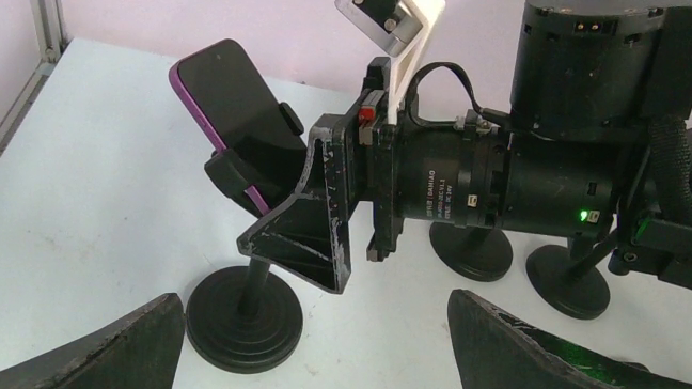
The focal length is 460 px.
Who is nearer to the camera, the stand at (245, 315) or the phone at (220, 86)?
the phone
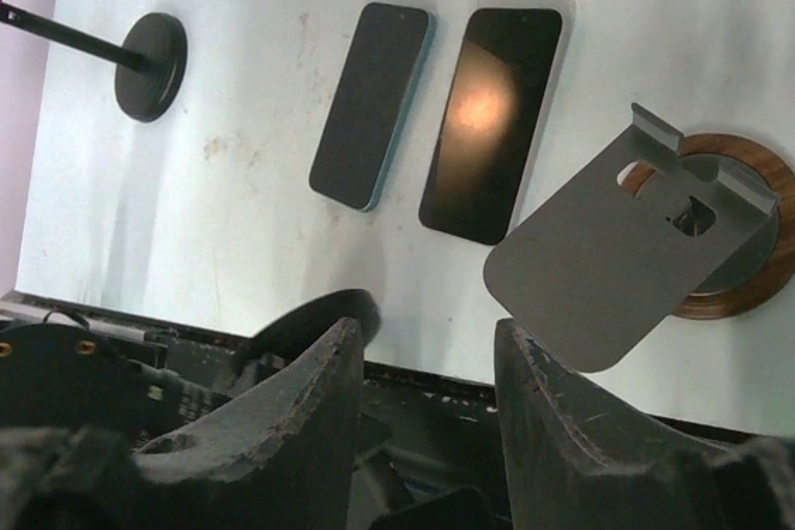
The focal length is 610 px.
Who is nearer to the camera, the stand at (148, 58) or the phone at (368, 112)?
the phone
